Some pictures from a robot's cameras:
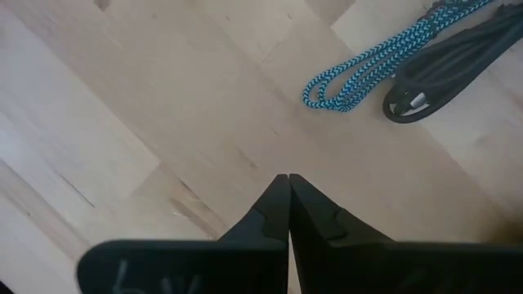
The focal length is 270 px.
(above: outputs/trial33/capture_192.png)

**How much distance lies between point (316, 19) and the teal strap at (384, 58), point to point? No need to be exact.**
46 mm.

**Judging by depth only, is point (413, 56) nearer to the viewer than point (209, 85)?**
Yes.

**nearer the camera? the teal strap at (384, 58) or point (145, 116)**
The teal strap at (384, 58).

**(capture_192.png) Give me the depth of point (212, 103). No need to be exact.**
176 mm.

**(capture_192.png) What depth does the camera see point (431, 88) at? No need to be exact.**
138 mm.

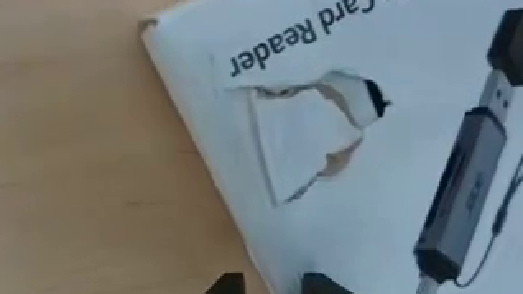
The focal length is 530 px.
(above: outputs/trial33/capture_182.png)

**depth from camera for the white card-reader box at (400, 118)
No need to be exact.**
115 mm.

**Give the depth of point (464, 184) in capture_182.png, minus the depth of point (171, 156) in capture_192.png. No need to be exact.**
-66 mm.

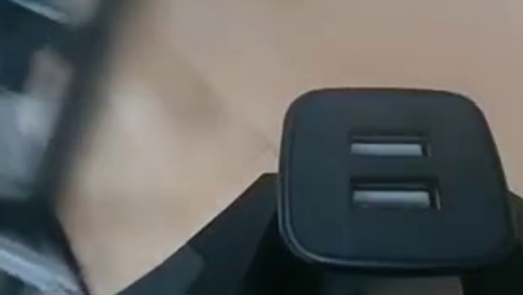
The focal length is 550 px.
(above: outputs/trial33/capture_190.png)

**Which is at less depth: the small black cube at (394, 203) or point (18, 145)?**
The small black cube at (394, 203).

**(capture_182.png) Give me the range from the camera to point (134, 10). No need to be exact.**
100 mm.

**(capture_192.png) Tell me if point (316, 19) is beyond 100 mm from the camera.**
Yes.

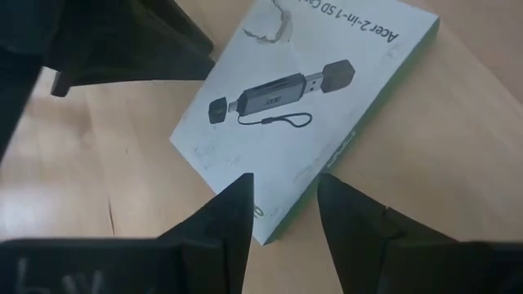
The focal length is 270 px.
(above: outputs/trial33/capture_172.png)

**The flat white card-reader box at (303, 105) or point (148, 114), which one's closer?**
The flat white card-reader box at (303, 105).

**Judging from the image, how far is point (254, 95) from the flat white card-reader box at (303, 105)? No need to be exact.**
28 mm.

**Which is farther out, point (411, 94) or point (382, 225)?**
Point (411, 94).

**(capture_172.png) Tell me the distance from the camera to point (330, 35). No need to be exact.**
124 mm.

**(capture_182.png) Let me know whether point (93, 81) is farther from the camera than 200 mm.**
No.

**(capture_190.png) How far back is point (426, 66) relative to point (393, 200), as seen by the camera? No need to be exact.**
167 mm.

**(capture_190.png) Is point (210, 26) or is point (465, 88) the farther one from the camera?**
Point (210, 26).

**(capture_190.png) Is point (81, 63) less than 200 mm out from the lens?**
No.

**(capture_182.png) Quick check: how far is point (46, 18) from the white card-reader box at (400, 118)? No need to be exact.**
72 mm.

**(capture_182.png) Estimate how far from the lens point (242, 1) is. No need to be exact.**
102 mm.

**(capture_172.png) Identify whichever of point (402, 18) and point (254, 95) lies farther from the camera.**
Point (254, 95).

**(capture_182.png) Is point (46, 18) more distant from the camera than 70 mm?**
Yes.

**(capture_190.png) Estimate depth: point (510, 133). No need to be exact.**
206 mm.

